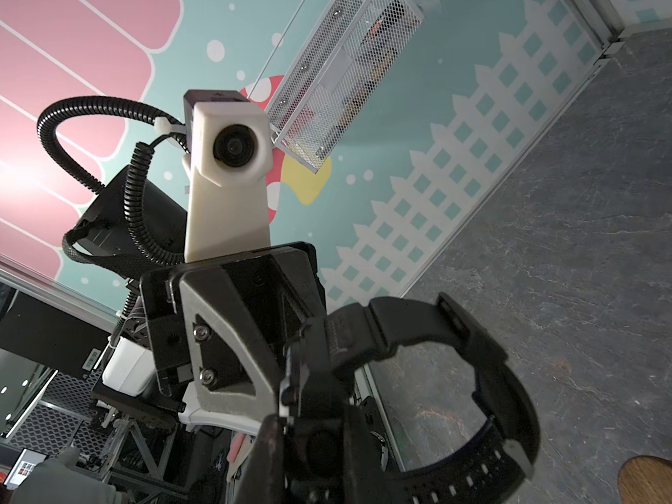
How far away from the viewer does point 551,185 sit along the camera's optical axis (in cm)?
57.3

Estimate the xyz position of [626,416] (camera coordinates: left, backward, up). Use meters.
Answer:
(-0.291, -0.360, -0.155)

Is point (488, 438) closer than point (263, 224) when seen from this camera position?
Yes

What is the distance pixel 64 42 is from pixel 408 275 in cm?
79.4

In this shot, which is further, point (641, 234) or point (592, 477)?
point (641, 234)

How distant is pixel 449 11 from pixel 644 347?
56.0 centimetres

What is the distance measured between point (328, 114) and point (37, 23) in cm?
50.1

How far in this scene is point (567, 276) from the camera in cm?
47.7

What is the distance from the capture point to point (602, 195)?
498 millimetres

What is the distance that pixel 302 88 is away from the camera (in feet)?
1.829

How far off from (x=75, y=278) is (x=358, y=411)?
0.807m

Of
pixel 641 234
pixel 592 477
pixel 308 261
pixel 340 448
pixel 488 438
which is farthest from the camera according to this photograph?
pixel 641 234

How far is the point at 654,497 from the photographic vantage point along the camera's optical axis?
0.258 metres

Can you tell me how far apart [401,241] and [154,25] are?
0.614 metres

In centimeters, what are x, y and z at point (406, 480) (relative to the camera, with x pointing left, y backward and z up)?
(-2.3, -10.9, -6.9)

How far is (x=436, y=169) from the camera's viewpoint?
0.722m

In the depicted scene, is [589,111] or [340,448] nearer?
[340,448]

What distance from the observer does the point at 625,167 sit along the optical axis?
1.617 ft

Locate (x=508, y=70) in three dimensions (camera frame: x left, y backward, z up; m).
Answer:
(-0.330, -0.671, 0.328)

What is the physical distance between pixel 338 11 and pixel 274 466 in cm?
62.0

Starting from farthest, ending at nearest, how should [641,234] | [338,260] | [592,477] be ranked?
1. [338,260]
2. [641,234]
3. [592,477]

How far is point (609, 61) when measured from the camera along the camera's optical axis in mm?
609

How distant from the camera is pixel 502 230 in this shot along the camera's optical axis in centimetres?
60.7
